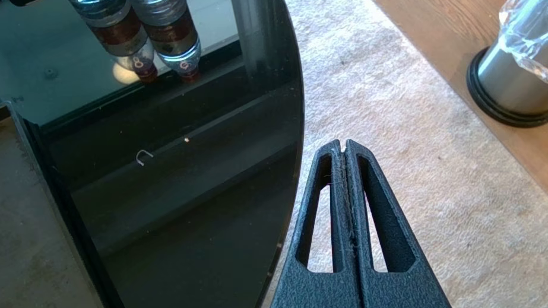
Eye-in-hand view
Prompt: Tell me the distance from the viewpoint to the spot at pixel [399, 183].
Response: approx. 780mm

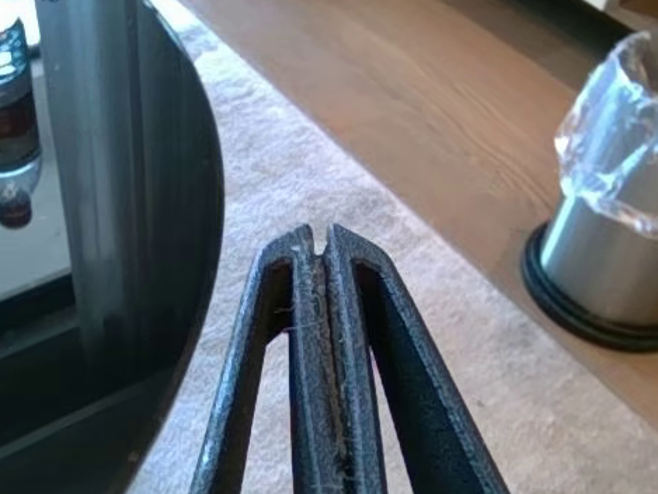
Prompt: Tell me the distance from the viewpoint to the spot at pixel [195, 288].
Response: approx. 486mm

